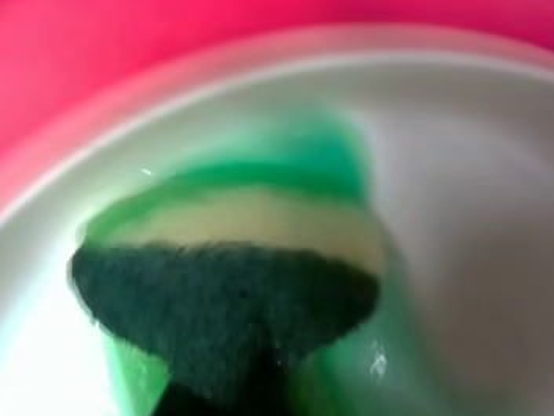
Straight-line distance, the surface at x=137, y=159 to the surface at x=419, y=256: 2.2 inches.
Straight-line distance, the surface at x=88, y=148 to the surface at x=322, y=127: 1.7 inches.
Straight-line distance, the surface at x=462, y=294 to the surface at x=396, y=18: 2.2 inches.
In camera coordinates, the surface at x=419, y=256 has a depth of 4.0 inches.
The camera is separated from the surface at x=462, y=294 by 4.1 inches.
The surface at x=137, y=159 lies at roughly 3.6 inches from the camera.
The surface at x=88, y=148 is at a depth of 3.5 inches.
